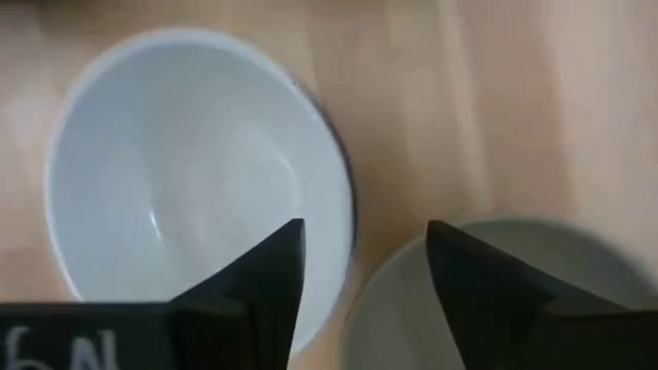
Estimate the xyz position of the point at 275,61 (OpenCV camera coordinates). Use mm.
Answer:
(-36, -82, 224)

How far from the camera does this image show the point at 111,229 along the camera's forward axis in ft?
0.57

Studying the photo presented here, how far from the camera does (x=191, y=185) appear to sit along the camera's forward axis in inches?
7.54

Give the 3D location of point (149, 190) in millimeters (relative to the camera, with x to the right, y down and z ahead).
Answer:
(-101, 4, 187)

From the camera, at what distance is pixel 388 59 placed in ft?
0.71

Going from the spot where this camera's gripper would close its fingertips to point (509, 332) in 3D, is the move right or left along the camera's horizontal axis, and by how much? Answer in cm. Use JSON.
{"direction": "right", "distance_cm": 2.5}

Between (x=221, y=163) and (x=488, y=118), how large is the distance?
0.17 m

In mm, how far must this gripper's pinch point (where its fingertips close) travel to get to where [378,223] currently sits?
121

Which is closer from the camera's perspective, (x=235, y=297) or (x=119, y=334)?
(x=119, y=334)

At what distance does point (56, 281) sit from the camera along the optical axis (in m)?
0.26

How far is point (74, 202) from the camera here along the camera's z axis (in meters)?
0.16

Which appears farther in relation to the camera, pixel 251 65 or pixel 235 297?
pixel 251 65

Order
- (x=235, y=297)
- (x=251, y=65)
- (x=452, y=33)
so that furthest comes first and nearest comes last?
1. (x=452, y=33)
2. (x=251, y=65)
3. (x=235, y=297)

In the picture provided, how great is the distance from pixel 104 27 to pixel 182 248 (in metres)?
0.17

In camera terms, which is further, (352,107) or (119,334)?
(352,107)

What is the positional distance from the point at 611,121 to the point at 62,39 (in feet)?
1.23

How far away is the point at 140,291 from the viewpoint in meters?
0.17

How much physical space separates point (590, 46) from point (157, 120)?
25.6cm

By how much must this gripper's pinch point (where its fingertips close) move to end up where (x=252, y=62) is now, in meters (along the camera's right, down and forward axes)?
(-0.042, -0.068, 0.027)

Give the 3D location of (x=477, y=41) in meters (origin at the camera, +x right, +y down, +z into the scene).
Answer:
(0.093, -0.089, 0.209)

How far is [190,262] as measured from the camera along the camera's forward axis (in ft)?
0.63

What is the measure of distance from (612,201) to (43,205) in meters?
0.40

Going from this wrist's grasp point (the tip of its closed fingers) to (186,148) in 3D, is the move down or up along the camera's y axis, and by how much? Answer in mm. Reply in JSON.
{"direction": "up", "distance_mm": 38}

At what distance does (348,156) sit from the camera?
225 mm

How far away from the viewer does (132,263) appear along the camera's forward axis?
177 mm

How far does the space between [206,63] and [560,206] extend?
225mm

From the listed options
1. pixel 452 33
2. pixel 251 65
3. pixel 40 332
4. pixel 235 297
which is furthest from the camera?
pixel 452 33
